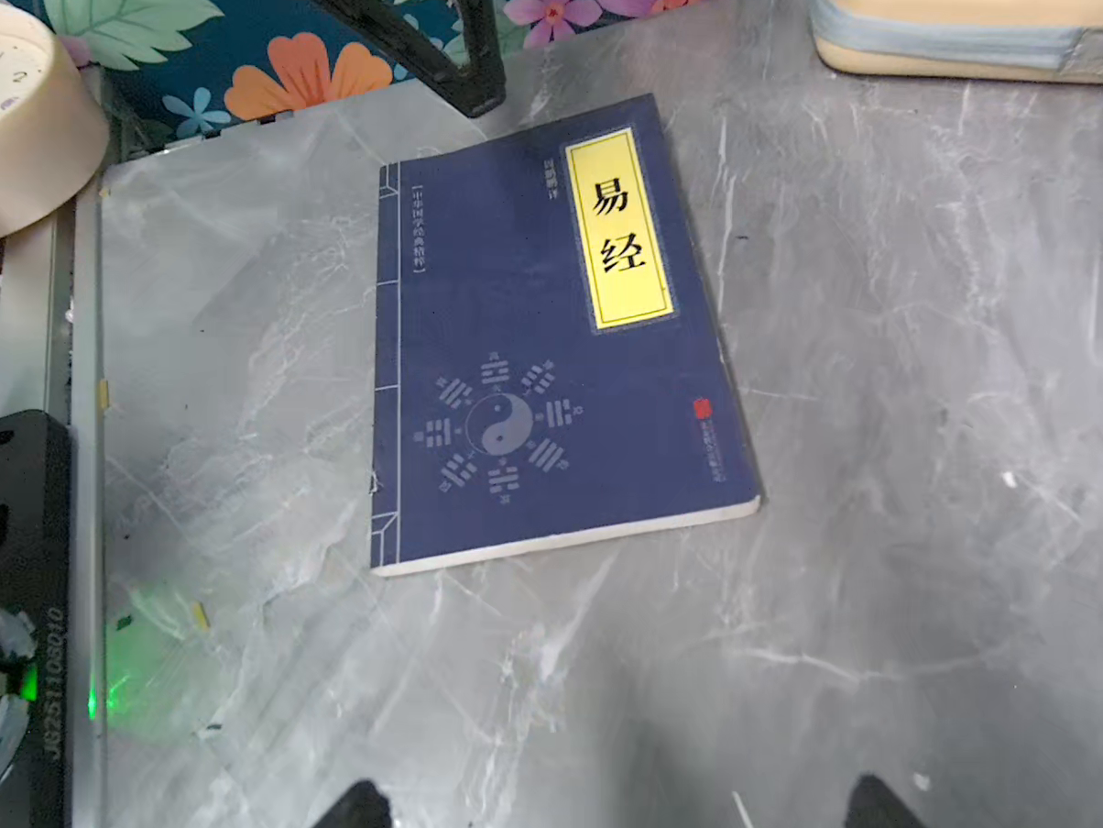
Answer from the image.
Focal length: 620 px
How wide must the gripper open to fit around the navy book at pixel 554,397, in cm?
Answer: 13.0 cm.
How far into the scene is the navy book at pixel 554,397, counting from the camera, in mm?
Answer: 229 mm.
